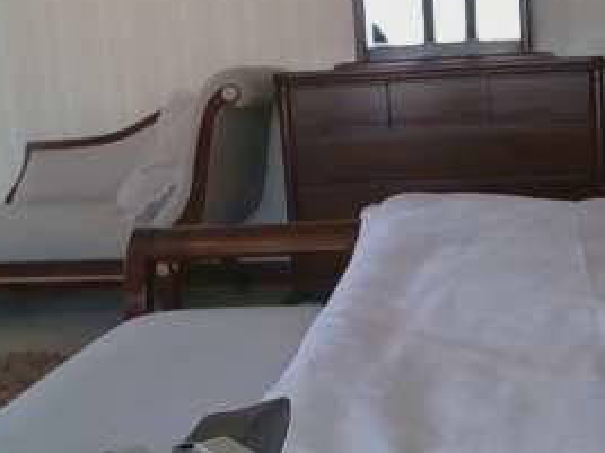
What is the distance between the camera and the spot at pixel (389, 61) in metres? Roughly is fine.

It's about 3.4 meters away.

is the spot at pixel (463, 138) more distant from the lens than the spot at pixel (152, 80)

No.

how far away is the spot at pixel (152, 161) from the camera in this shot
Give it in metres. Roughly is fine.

Around 3.3 meters.

